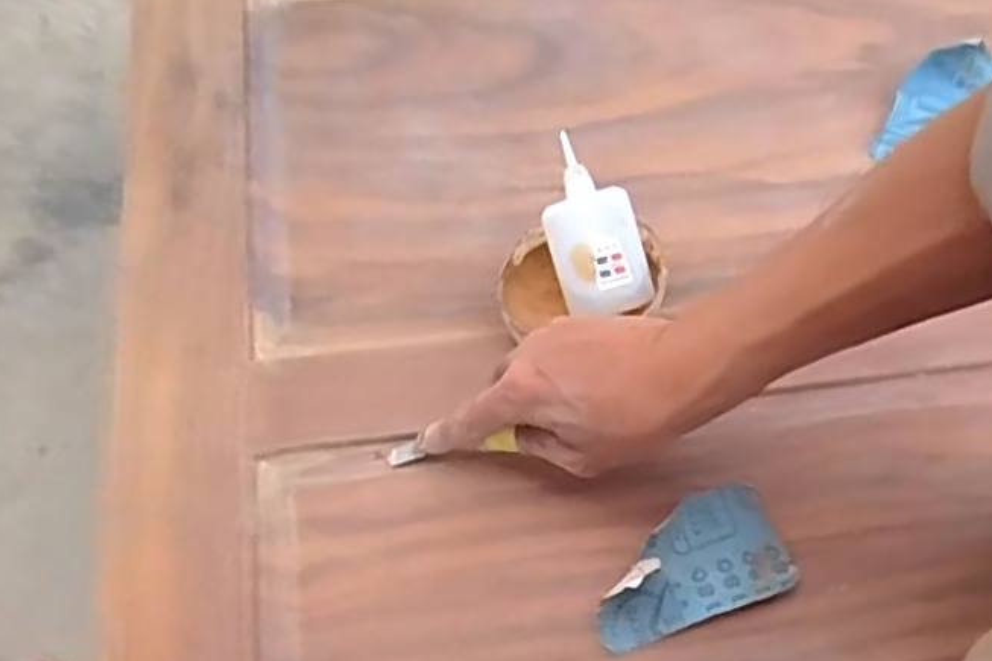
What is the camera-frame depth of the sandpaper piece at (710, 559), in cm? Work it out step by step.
Edge pixels: (597, 631), (792, 558)
Actual span across the line of sight: about 11.4 cm
Apparent span = sqrt((792 - 597)^2 + (631 - 558)^2) = 208 px
Focal length: about 950 px
Distance from the camera = focal length * actual span / apparent span = 950 * 11.4 / 208 = 52.1 cm
